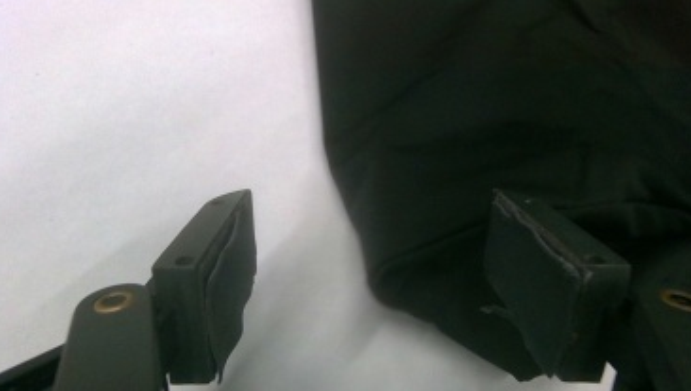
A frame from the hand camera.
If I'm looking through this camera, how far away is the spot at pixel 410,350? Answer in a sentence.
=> From where the picture was taken, the spot at pixel 410,350 is about 12 cm away.
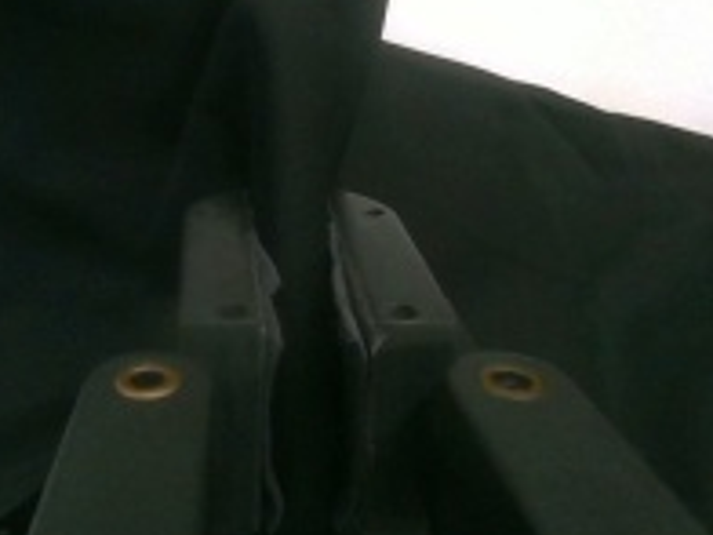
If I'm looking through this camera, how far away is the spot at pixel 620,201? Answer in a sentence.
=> From where the picture was taken, the spot at pixel 620,201 is about 26 cm away.
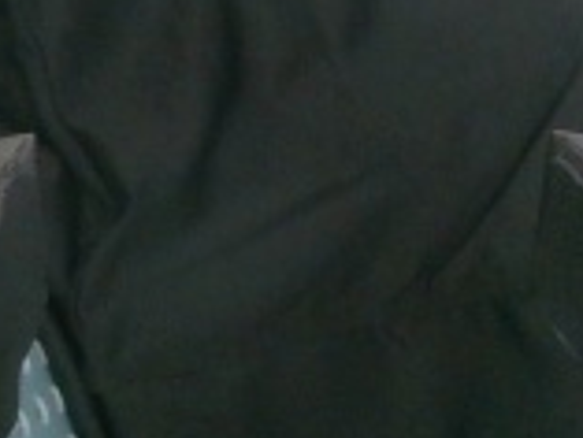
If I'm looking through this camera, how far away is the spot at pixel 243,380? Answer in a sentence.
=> From where the picture was taken, the spot at pixel 243,380 is about 24 cm away.
